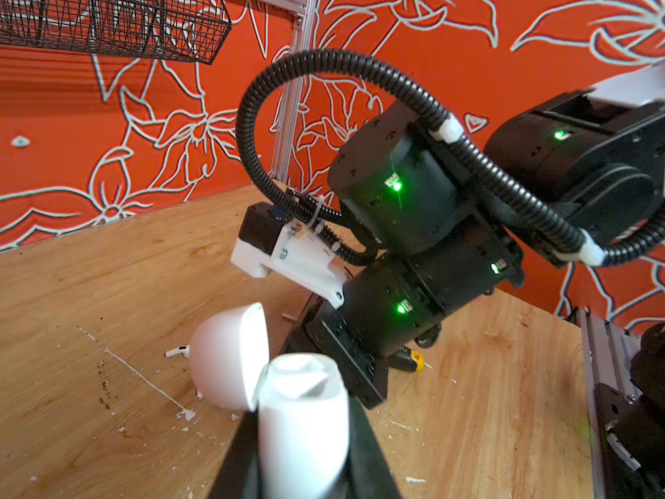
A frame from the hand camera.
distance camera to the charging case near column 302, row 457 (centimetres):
7.0
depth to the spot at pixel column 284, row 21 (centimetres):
75.1
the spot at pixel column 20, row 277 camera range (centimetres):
40.6
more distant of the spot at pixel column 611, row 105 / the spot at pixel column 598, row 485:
spot at pixel column 598, row 485
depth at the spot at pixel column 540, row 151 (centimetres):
20.3
